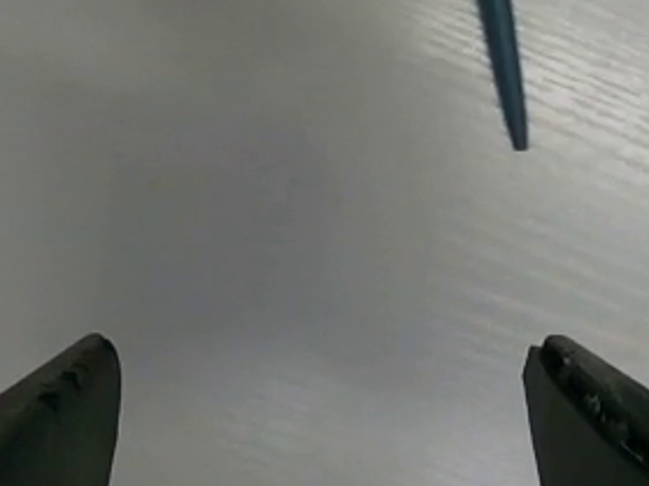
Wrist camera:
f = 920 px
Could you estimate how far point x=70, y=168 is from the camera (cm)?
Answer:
23.9 cm.
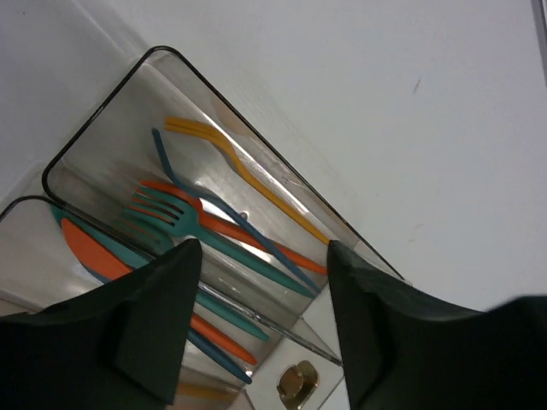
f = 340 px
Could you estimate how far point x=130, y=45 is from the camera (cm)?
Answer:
17.6 cm.
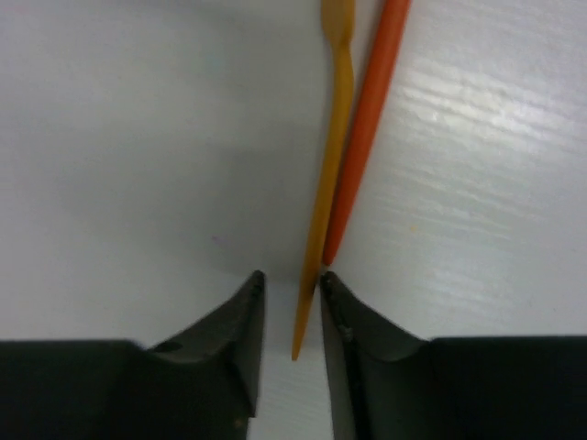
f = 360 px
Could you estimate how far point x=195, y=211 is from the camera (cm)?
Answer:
14.7 cm.
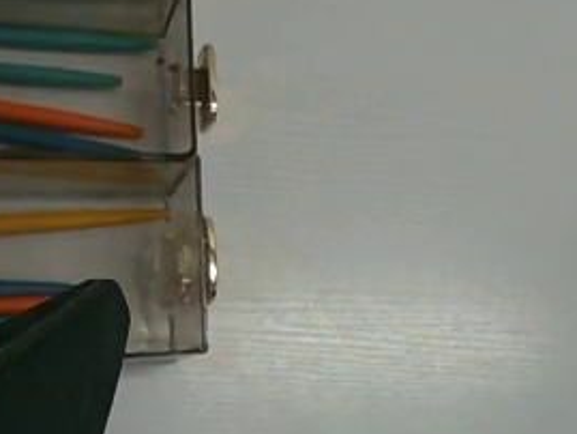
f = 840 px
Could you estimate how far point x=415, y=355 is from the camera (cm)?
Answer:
41.5 cm.
